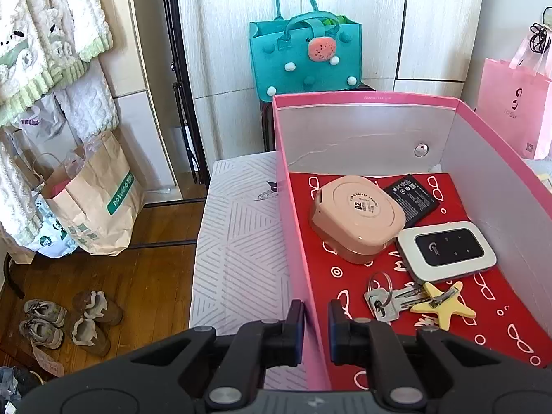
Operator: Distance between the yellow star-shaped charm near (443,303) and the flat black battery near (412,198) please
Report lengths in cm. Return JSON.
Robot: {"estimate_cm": 12}
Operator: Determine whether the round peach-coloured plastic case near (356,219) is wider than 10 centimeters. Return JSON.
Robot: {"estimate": false}
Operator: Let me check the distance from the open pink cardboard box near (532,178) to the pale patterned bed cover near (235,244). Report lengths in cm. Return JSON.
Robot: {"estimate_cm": 27}
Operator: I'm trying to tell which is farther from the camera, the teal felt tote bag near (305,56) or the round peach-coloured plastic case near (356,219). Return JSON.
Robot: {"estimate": "teal felt tote bag"}
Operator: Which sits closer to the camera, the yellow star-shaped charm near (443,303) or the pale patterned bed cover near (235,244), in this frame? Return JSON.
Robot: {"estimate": "yellow star-shaped charm"}
